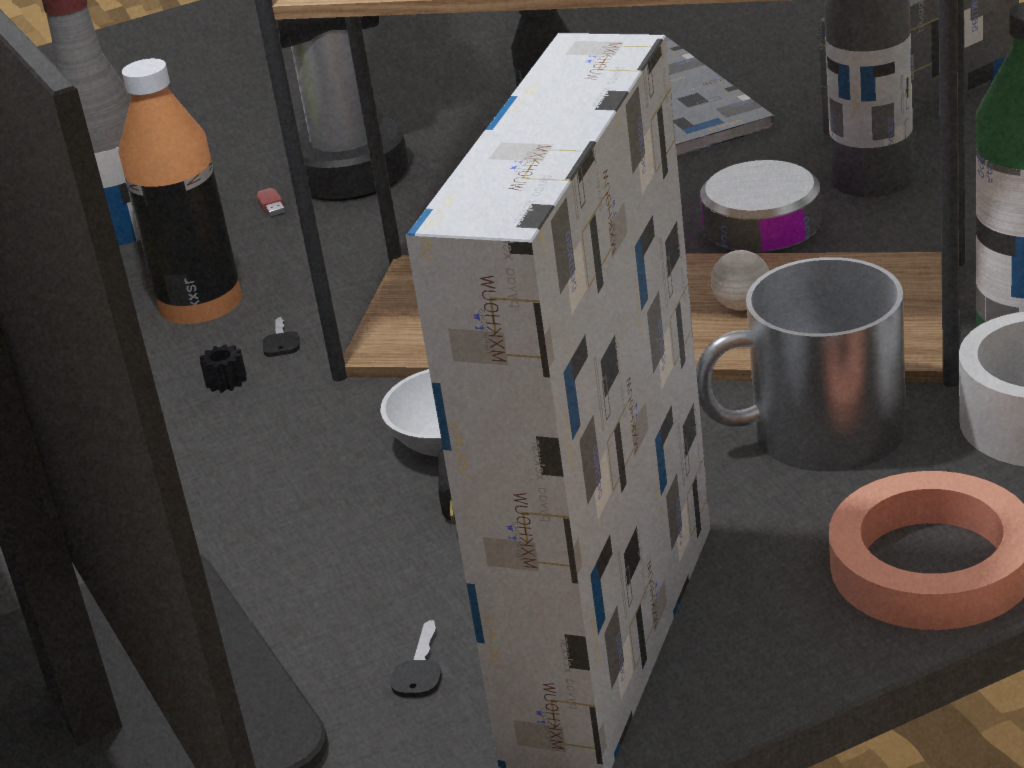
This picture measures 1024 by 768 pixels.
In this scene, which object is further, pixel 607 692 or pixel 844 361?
pixel 844 361

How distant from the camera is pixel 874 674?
3.360 ft

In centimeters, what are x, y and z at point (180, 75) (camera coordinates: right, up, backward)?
(-30.2, 28.1, -181.6)

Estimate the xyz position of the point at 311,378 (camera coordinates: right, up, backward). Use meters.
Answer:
(-0.135, 0.004, -1.340)

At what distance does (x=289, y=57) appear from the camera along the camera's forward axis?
71.65 inches

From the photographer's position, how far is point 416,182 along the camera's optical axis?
1.571 metres

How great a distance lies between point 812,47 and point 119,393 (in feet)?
3.642

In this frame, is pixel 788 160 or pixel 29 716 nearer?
pixel 29 716

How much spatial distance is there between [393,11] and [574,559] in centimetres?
41.8

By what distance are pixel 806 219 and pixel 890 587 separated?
41.9cm

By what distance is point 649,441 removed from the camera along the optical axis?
3.311ft

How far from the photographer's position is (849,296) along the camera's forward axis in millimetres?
1208

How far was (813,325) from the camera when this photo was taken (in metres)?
1.225

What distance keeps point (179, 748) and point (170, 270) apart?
46.5 cm

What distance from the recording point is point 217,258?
140.9cm

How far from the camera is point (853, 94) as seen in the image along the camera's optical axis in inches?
55.75
